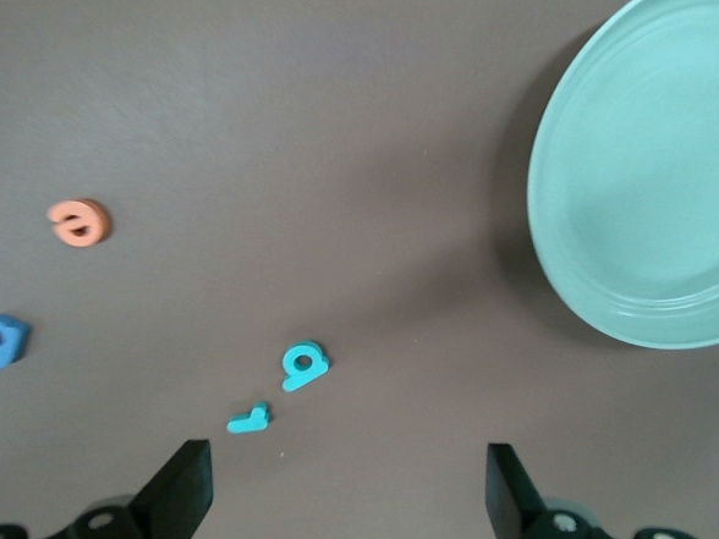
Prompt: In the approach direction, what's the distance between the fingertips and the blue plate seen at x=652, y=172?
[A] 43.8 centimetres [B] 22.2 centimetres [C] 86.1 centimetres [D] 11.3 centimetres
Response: D

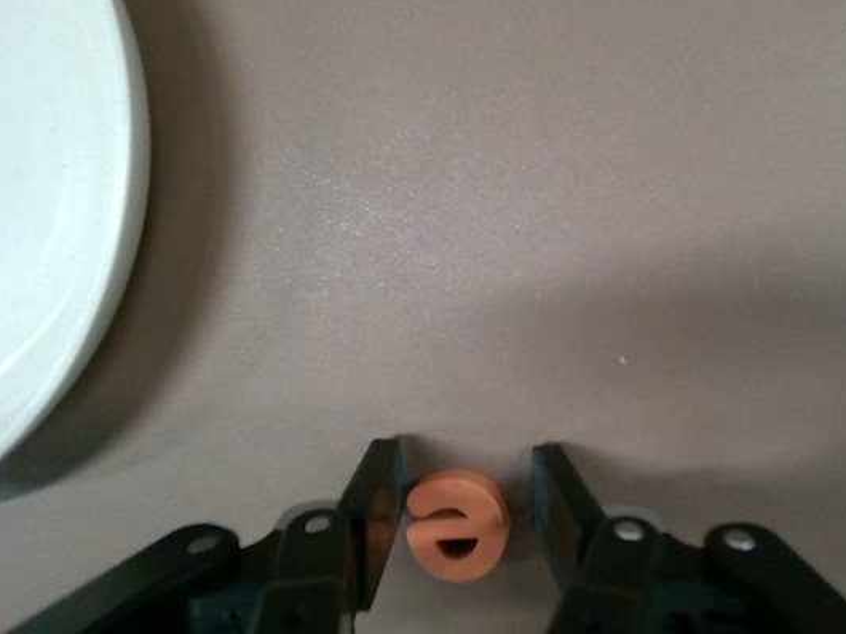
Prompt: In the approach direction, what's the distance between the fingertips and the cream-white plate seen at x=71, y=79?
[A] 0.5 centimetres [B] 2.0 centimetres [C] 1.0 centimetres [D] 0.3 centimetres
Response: B

